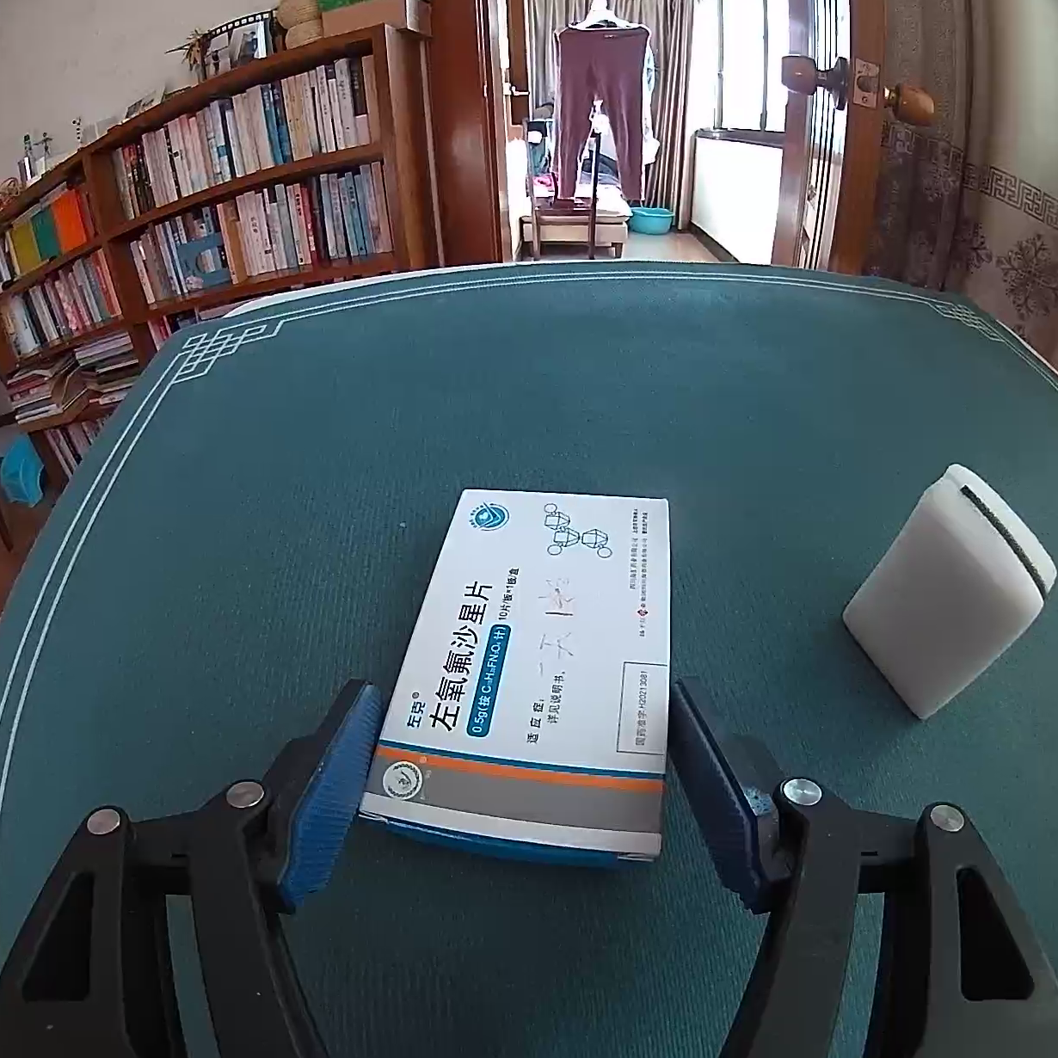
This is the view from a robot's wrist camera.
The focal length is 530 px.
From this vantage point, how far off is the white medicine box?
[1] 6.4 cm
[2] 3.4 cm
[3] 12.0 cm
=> 3
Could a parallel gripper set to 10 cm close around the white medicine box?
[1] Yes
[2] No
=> 1
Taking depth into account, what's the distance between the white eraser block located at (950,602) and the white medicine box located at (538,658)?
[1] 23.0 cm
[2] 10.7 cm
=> 2
